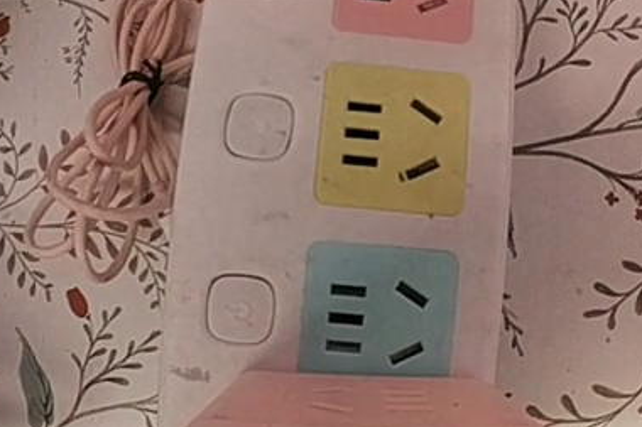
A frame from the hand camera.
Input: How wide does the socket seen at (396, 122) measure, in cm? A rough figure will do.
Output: The socket seen at (396, 122) measures 3 centimetres across.
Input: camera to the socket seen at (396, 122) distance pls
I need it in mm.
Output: The camera is separated from the socket seen at (396, 122) by 129 millimetres.
